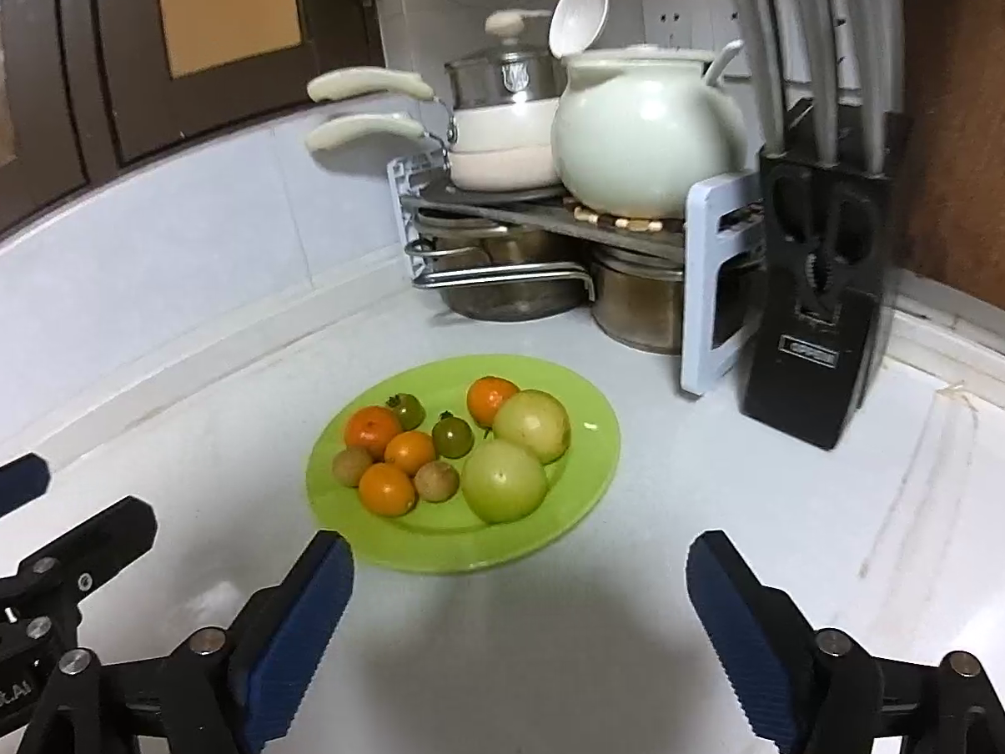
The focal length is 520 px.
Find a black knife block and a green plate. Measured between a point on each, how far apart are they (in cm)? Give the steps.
Black knife block: at (821, 336), depth ≈ 29.8 cm
Green plate: at (440, 535), depth ≈ 29.4 cm
Gap in the image plane ≈ 27.4 cm
Depth gap = 29.8 - 29.4 = 0.4 cm
Straight-line distance = sqrt(gap in the image plane^2 + depth gap^2) = sqrt(27.4^2 + 0.4^2) = 27.4 cm
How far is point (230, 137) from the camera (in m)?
0.437
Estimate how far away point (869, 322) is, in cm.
27.0
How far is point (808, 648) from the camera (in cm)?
7.0
